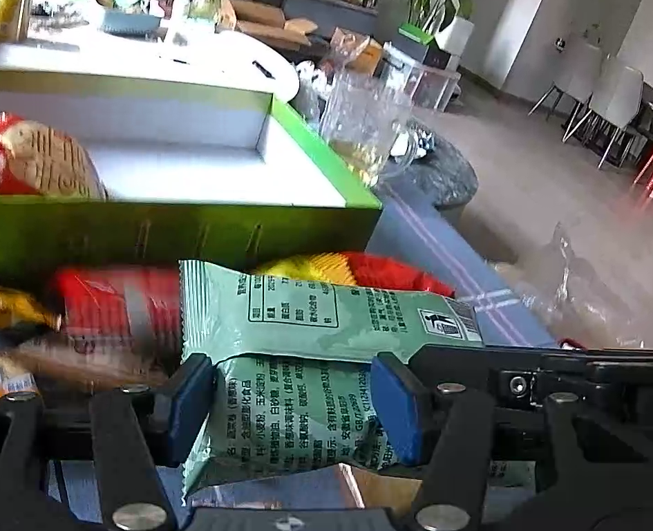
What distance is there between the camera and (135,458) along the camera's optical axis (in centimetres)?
7.4

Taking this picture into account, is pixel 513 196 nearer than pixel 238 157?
No

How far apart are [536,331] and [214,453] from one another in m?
0.369

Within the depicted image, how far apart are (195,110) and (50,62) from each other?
0.523m

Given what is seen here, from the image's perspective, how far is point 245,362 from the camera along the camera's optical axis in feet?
0.477

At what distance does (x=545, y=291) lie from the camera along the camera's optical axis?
51.4 centimetres

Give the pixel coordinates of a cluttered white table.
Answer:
(124, 48)

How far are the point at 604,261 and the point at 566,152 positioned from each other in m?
1.757

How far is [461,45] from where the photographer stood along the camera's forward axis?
3.032 meters

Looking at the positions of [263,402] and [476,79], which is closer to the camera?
[263,402]

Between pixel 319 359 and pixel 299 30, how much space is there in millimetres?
2565

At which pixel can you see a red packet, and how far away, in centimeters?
(113, 303), 21.9 centimeters

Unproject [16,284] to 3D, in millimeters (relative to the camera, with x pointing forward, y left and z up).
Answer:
(258, 176, -12)

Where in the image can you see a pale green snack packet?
(309, 335)

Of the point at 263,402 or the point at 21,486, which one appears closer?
the point at 21,486

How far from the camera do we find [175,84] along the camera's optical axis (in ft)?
1.413

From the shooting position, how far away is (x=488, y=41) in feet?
13.204

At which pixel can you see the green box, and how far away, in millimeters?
[166,225], 283 millimeters

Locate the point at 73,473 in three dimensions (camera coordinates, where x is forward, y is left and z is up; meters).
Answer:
(0.199, 0.111, -0.095)

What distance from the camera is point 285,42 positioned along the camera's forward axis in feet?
7.603

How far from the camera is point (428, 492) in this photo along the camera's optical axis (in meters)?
0.068
